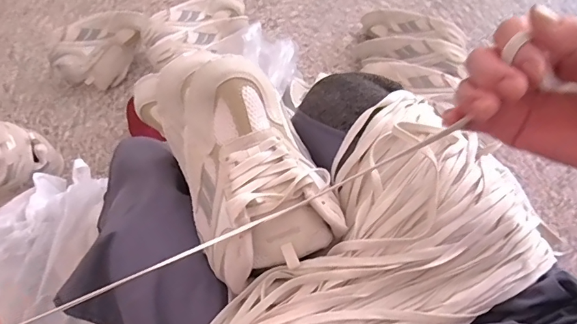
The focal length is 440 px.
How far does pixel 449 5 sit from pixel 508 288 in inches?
33.90

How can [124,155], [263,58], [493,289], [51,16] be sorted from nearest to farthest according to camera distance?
[493,289] → [124,155] → [263,58] → [51,16]

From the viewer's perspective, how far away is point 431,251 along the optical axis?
350 mm

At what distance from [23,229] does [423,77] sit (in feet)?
2.319

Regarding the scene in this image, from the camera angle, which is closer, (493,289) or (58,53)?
(493,289)

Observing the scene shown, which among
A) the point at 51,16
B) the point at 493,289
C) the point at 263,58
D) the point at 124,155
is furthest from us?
the point at 51,16

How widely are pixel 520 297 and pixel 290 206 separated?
0.656ft

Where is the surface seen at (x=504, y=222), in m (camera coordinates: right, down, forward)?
(0.181, 0.051, 0.364)

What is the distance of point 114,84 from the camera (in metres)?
0.930

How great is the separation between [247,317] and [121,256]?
0.133 meters

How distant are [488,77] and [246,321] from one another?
258 millimetres

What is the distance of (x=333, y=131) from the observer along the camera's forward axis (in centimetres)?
40.4

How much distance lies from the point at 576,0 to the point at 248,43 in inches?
32.33

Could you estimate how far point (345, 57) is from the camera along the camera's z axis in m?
0.973

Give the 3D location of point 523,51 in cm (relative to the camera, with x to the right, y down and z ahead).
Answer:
(13.0, -6.1, 24.2)

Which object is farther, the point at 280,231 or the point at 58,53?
the point at 58,53

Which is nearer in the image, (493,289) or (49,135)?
(493,289)

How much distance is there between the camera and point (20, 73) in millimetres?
941

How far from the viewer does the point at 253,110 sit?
0.380 m

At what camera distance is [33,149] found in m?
0.802

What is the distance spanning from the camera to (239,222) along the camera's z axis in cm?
36.1

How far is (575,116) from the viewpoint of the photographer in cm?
27.1

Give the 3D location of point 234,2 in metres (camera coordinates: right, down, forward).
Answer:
(-0.113, -0.332, 0.919)
